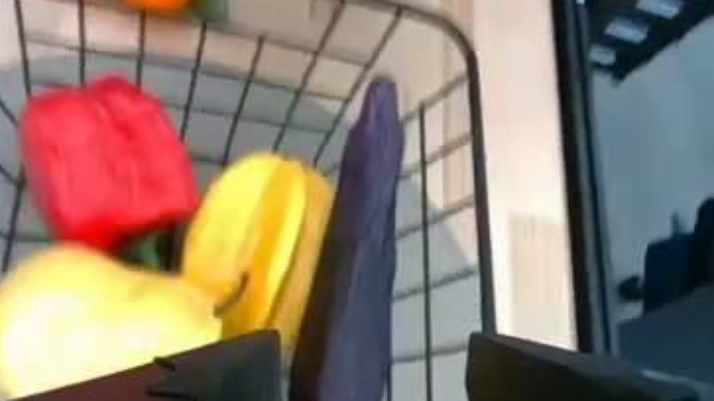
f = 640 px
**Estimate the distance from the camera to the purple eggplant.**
25.2 centimetres.

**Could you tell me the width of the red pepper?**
6.3 centimetres.

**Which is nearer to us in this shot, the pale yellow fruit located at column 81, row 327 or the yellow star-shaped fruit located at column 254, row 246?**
The pale yellow fruit.

